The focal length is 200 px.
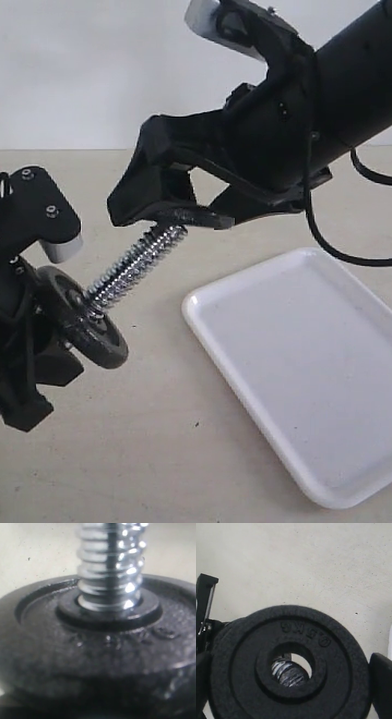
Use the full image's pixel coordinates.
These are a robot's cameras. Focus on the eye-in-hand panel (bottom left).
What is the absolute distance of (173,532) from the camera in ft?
0.801

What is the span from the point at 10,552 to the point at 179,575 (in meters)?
0.210

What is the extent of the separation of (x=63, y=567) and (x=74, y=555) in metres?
0.020

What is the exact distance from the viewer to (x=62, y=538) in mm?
250

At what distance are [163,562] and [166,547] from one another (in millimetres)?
20

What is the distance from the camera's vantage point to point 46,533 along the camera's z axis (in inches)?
9.92

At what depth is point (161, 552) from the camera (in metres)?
0.243

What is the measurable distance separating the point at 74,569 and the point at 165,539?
0.119 m

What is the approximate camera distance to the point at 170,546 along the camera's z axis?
0.242 metres

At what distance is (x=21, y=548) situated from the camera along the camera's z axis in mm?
253

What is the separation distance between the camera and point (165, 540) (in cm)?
24.4

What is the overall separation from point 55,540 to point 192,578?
0.571 ft

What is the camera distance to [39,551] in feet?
0.825

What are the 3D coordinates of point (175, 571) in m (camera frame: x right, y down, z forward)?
(0.094, -0.060, 0.239)

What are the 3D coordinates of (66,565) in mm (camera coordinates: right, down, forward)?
(-39, -69, 248)

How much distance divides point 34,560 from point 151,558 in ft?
0.475

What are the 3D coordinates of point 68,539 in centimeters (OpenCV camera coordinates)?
(-3.6, -10.2, 24.9)

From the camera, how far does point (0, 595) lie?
0.820 feet
